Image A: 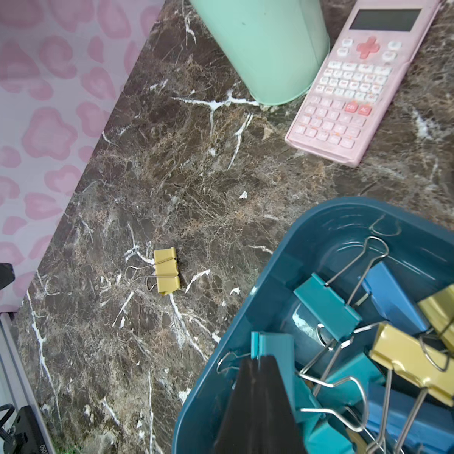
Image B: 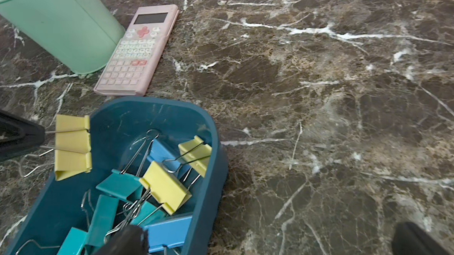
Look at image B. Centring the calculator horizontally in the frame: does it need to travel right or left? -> Right.
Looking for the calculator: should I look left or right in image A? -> Right.
